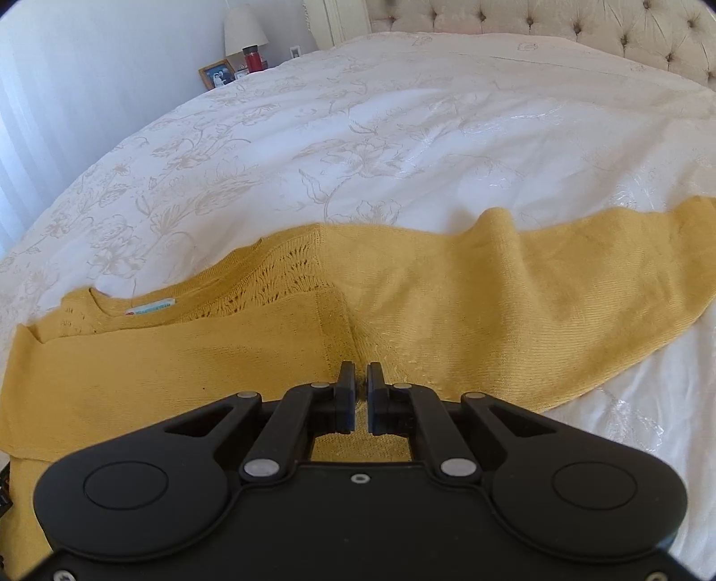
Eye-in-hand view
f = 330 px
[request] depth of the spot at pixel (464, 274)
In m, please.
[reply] Approximately 0.205 m.
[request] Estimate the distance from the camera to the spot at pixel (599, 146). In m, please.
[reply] Approximately 0.280 m.
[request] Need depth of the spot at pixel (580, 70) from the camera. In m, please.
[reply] Approximately 0.445 m.
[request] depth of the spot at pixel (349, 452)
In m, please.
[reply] Approximately 0.142 m.
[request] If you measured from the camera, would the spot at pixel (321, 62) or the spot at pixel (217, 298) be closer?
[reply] The spot at pixel (217, 298).
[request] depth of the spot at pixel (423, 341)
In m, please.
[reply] Approximately 0.183 m.
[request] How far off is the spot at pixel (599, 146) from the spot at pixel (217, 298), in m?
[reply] Approximately 0.415 m.
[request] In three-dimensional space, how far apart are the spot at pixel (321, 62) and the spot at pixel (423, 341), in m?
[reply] Approximately 0.830 m.
